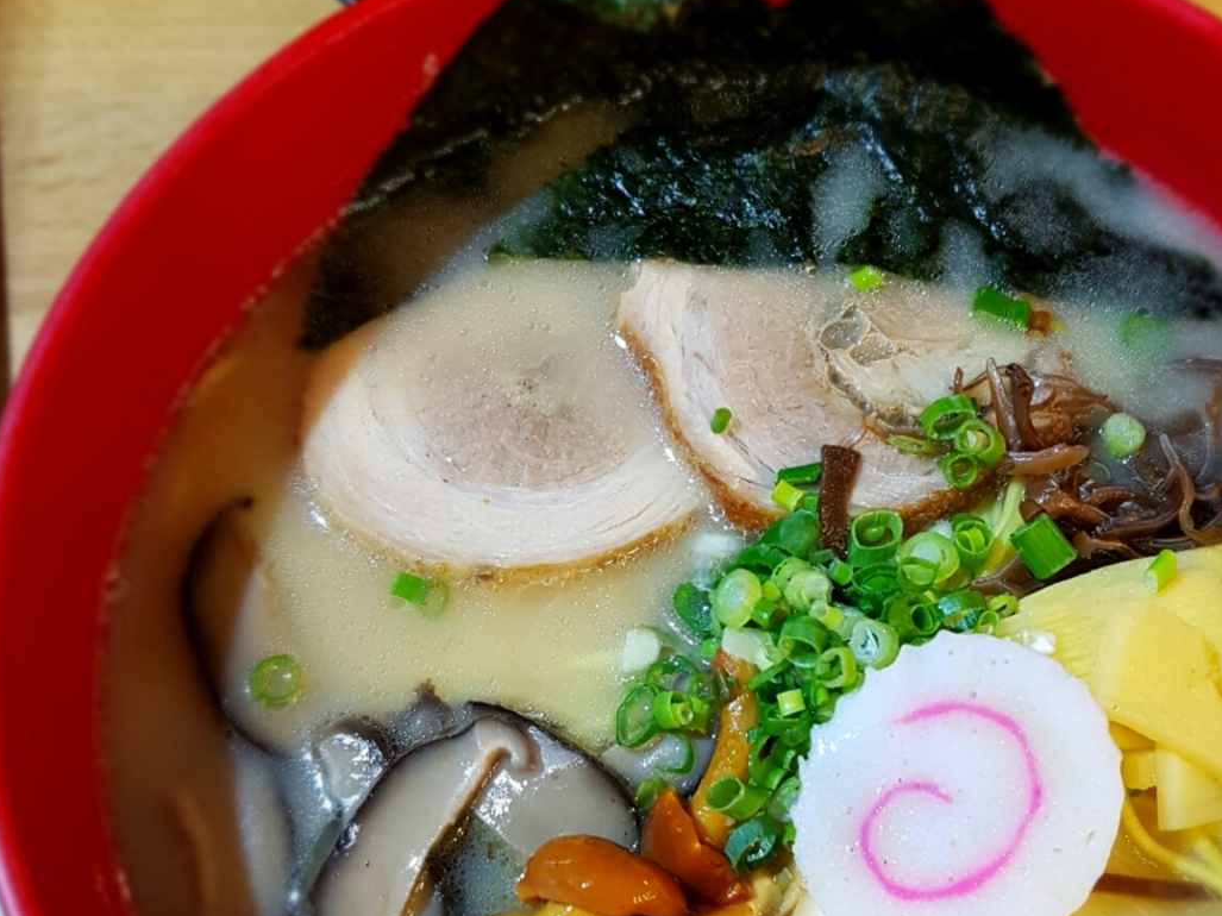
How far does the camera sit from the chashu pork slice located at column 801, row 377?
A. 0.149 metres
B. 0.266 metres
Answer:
B. 0.266 metres
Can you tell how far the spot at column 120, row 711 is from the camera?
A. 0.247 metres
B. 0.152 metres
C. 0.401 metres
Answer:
A. 0.247 metres
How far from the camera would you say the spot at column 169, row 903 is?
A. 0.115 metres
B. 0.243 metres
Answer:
B. 0.243 metres
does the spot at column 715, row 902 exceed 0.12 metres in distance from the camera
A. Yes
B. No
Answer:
A. Yes
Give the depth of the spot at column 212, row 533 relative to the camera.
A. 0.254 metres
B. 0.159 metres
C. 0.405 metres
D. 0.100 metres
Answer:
A. 0.254 metres
